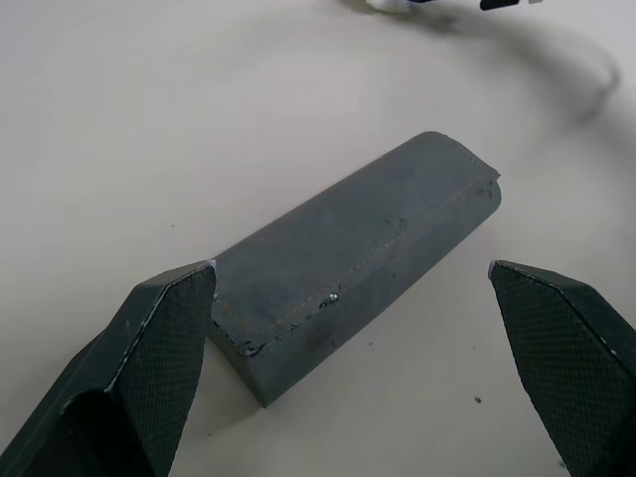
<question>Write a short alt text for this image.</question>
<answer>Scuffed dark case on a pale surface, seen between two gripper fingers.</answer>
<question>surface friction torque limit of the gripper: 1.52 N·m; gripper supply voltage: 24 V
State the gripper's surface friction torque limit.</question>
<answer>1.52 N·m</answer>
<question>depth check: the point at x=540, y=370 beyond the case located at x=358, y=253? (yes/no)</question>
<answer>no</answer>
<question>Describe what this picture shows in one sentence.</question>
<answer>A worn, dark grey case-like object with rounded edges lies on a pale surface between two dark, textured gripper fingers.</answer>
